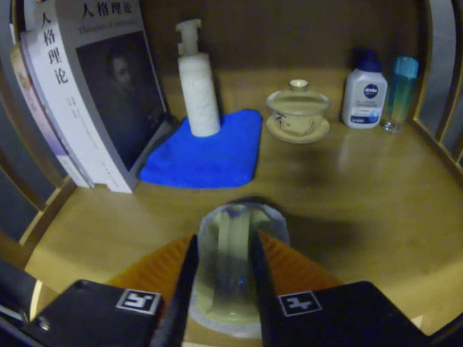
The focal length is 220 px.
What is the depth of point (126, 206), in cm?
22.4
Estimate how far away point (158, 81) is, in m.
0.323
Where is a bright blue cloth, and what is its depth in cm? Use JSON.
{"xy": [210, 162], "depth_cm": 24.3}
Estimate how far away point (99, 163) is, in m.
0.224
